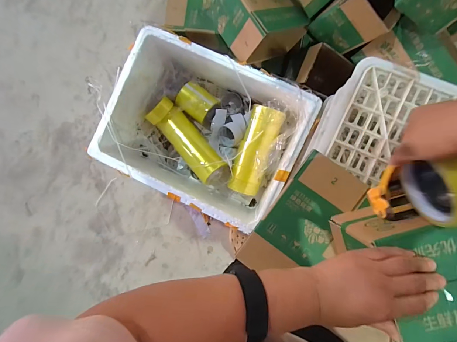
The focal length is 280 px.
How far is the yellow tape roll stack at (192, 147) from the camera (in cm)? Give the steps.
Opposite edges: (156, 105), (224, 183)
True size ≈ 38.3 cm
Apparent size = √((224 − 156)² + (183 − 105)²) = 103 px
Distance = focal length × true size ÷ apparent size = 280 × 38.3 ÷ 103 = 104.1 cm
